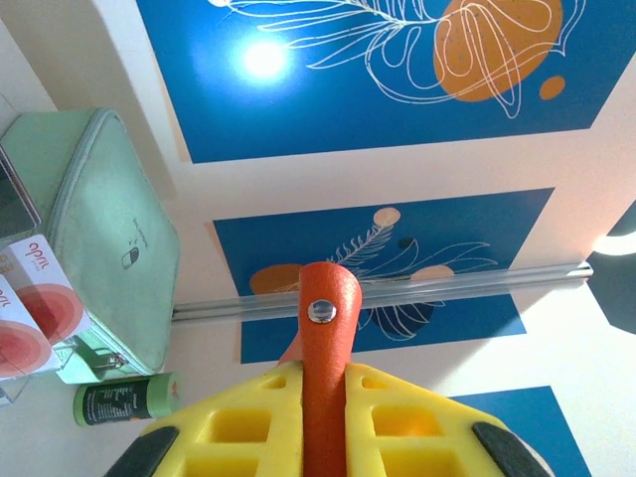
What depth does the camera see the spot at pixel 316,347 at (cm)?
I'd estimate 8.6 cm.
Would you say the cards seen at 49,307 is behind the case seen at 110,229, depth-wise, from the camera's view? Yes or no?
No
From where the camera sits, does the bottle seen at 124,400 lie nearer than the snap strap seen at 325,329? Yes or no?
No
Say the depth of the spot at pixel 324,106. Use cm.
It's 53.0 cm away.
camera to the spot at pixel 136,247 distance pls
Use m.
About 0.446 m from the camera.
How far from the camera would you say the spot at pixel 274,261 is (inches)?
It's 30.7 in away.
